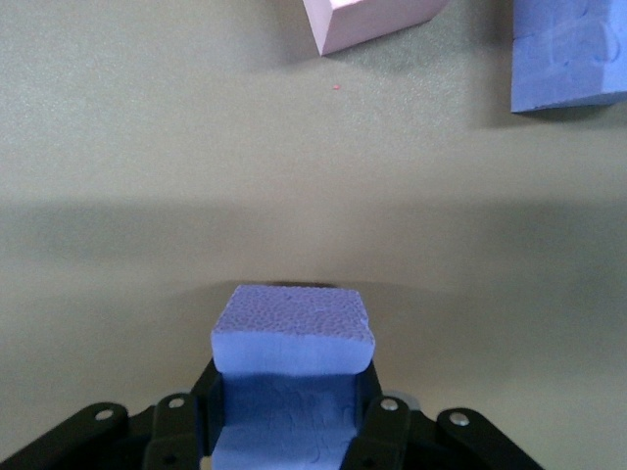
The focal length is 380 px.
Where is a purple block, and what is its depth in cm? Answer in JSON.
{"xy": [295, 332], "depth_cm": 13.1}
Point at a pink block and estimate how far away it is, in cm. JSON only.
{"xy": [343, 23], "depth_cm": 14.5}
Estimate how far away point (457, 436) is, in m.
0.10
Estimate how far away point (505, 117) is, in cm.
19.8
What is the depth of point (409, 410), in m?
0.11
